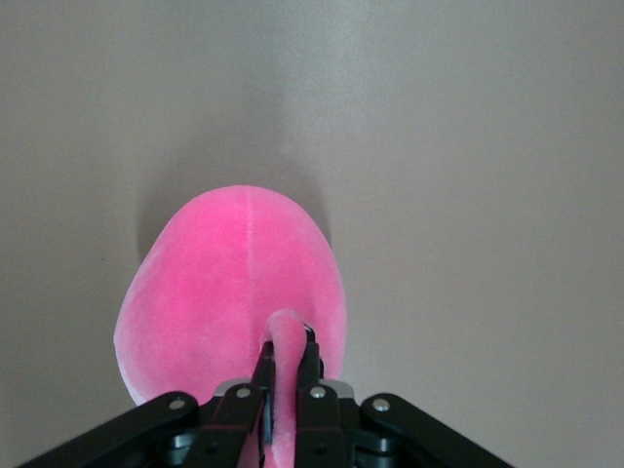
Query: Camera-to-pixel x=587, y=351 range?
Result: It's about 358 mm away.
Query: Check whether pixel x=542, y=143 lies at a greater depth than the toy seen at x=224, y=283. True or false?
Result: true
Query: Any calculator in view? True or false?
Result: false
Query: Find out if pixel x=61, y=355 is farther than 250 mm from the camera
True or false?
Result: true
